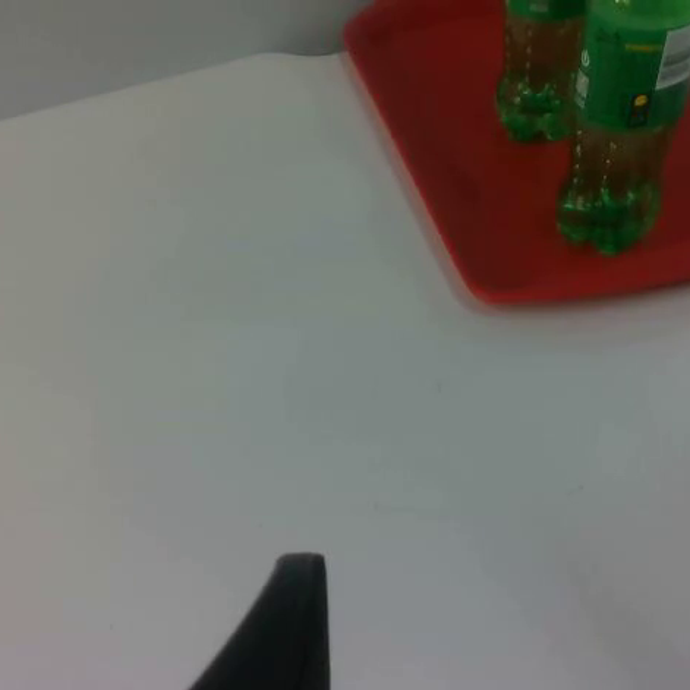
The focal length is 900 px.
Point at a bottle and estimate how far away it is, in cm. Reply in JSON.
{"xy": [642, 44], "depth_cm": 45.5}
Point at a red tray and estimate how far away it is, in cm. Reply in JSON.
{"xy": [427, 54], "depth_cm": 72.9}
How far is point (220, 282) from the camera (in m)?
0.579
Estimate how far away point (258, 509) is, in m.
0.466
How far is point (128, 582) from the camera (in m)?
0.444
